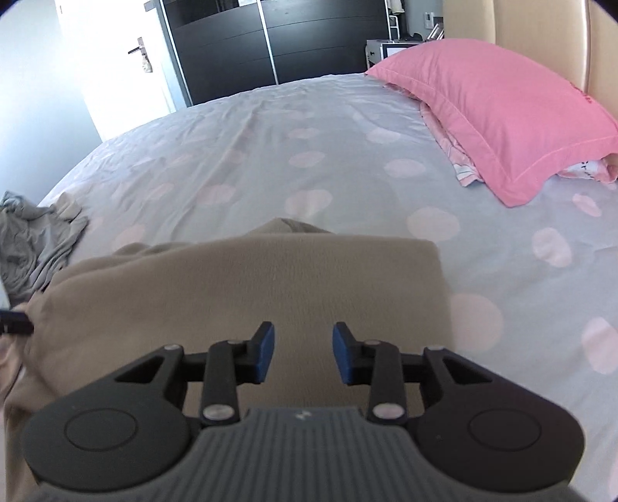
Question: what's the real distance the surface at [439, 285] to the surface at [412, 459]
Answer: 8.4 inches

Question: Any idea how far the surface at [141, 294] is from the surface at [73, 138]?
Answer: 97.7 inches

Question: Let me check the distance from the surface at [359, 28] to the surface at [277, 56].
Answer: 25.7 inches

